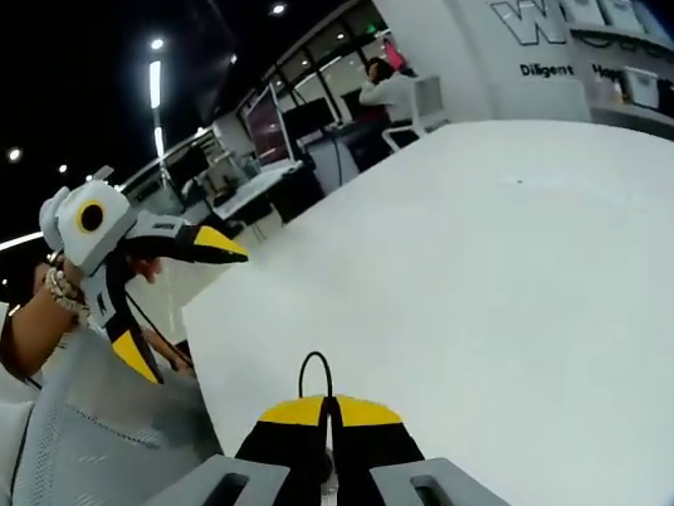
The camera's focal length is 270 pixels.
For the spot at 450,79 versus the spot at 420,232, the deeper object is the spot at 450,79.
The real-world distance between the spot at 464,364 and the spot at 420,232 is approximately 0.8 ft.
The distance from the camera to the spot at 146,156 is 13.4 ft.
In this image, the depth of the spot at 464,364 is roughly 0.6 ft.
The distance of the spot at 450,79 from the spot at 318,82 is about 8.1 ft.
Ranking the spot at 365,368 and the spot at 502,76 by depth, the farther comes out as the spot at 502,76.
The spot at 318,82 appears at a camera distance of 11.5 ft.
